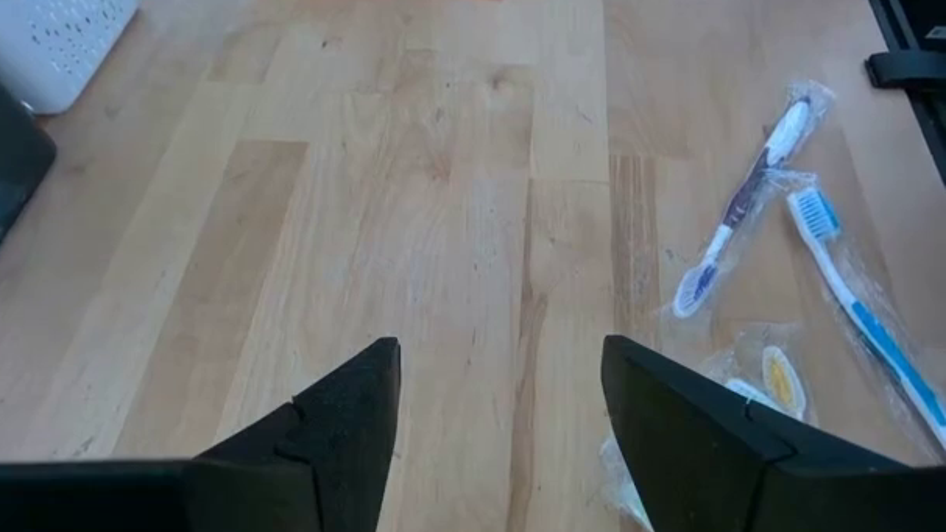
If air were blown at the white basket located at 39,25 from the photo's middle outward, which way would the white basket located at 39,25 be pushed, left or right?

left

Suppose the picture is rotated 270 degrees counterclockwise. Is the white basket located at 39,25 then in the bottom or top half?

top

